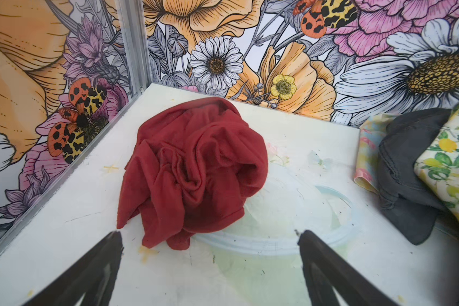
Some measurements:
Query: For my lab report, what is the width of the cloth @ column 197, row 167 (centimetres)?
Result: 18.3 centimetres.
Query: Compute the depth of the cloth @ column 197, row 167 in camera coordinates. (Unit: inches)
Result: 7.2 inches.
